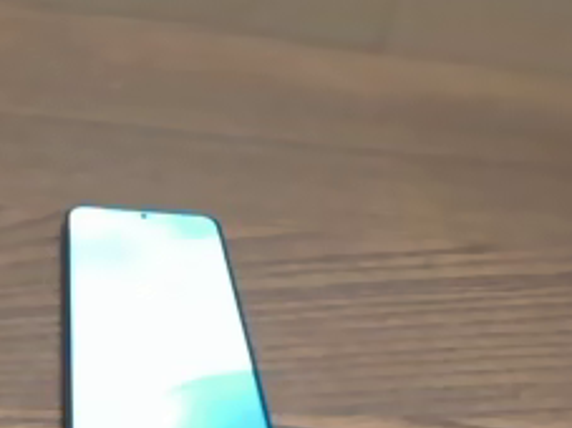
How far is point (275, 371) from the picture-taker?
0.348 m

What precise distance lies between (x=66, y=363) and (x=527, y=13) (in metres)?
0.527

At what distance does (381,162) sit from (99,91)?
0.180 meters

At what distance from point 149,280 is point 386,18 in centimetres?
38.6

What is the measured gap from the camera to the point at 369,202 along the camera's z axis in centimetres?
47.4

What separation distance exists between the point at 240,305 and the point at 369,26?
36.7cm

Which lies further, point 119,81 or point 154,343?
point 119,81

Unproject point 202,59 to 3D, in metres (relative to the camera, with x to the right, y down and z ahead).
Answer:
(-0.059, -0.109, 0.568)

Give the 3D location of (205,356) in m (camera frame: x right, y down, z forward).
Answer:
(-0.033, 0.056, 0.330)

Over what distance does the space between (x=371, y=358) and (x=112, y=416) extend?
0.413ft

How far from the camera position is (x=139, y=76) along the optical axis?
1.714ft

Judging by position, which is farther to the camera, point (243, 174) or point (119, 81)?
point (119, 81)

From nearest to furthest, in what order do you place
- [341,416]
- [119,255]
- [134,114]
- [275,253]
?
1. [341,416]
2. [119,255]
3. [275,253]
4. [134,114]

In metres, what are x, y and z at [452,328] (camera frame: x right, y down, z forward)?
(0.077, 0.053, 0.403)

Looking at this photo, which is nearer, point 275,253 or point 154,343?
point 154,343

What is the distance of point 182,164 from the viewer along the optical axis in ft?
1.487

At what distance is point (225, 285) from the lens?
0.367m

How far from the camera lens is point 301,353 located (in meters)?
0.360

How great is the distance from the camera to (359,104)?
576mm

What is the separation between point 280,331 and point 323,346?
20 millimetres

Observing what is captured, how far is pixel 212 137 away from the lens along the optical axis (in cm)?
48.4

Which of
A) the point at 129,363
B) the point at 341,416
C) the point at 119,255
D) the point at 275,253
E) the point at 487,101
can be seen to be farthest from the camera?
the point at 487,101

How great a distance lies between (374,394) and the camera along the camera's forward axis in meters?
0.354
